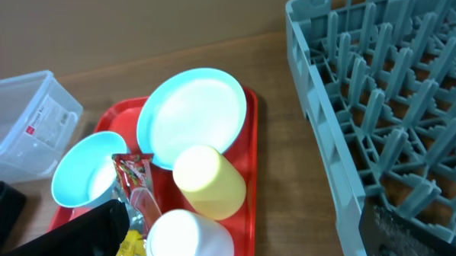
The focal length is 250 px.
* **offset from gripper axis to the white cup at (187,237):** left 5.0 centimetres; down 11.7 centimetres
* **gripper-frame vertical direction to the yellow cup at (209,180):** down
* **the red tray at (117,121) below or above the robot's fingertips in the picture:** above
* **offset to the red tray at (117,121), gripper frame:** left 23.5 centimetres; down 12.0 centimetres; forward 34.7 centimetres
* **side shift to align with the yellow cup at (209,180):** left 3.4 centimetres
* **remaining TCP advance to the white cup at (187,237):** 8.7 centimetres
